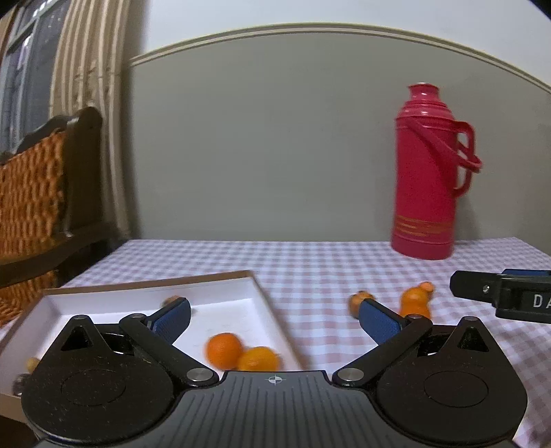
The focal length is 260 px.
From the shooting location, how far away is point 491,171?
1.668 feet

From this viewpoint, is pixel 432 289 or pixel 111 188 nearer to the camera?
pixel 432 289

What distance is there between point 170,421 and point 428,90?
60.3 centimetres

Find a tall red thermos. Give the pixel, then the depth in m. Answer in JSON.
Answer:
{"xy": [427, 172], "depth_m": 0.420}

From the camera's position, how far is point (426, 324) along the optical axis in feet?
0.273

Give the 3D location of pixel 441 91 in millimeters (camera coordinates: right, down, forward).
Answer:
(427, -377, 478)

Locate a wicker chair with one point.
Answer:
[34, 200]

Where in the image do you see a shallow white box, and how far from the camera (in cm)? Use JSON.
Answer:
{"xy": [224, 303], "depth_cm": 34.1}

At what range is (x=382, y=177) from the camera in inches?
22.33

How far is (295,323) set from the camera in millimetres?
305

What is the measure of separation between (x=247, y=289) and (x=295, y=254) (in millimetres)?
196

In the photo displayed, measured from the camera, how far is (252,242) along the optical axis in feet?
2.000

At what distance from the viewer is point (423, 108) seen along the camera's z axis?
397 millimetres

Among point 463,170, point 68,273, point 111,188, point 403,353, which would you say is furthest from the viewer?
point 111,188

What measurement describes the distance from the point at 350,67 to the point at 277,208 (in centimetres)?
40.0

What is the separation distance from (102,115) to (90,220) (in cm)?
30.1

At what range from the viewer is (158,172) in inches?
25.12

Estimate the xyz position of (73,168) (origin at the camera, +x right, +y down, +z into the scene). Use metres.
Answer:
(-0.517, -0.179, 0.490)

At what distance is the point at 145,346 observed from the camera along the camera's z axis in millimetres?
72

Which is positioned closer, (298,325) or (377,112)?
(298,325)
